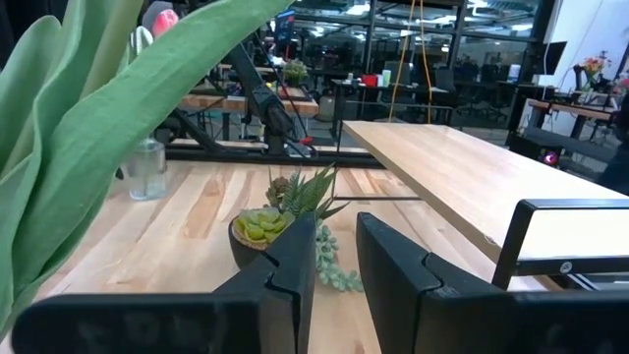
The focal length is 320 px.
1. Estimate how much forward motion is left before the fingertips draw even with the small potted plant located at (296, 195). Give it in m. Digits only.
0.237
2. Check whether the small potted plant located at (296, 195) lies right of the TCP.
no
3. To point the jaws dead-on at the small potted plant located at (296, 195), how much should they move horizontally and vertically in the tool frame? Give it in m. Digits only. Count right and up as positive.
(-0.030, -0.093)
